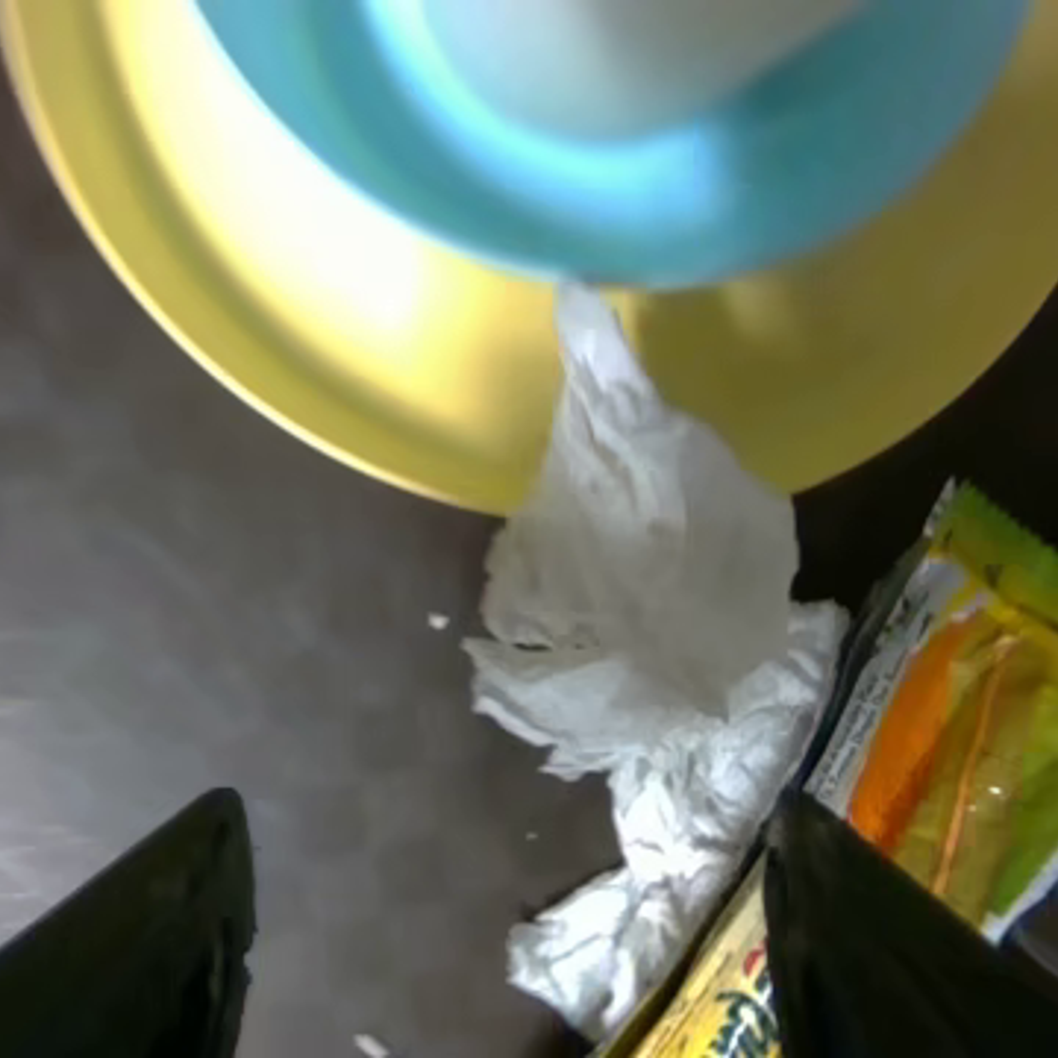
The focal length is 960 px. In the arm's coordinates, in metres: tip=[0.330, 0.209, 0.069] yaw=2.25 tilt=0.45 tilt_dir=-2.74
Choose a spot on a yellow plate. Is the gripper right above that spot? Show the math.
Yellow plate: at (383, 342)
Where the gripper would land: (441, 719)
Error right in the picture ≈ -0.011 m
Error up in the picture ≈ 0.066 m
Picture right, in the arm's axes = (cos(yaw), sin(yaw)) = (cos(2.25), sin(2.25)) = (-0.628, 0.778)
Picture up, in the arm's axes = (-sin(yaw), cos(yaw)) = (-0.778, -0.628)
Move = error right × picture right + error up × picture up = -0.011 × (-0.628, 0.778) + 0.066 × (-0.778, -0.628) = (-0.044, -0.050) m
New position = tip + move = (0.330, 0.209) + (-0.044, -0.050) = (0.286, 0.159) m
Length of the move = √((-0.044)² + (-0.050)²) = 0.067 m
Lined up (within 0.02 m)? 0.067 ≥ 0.02, so no
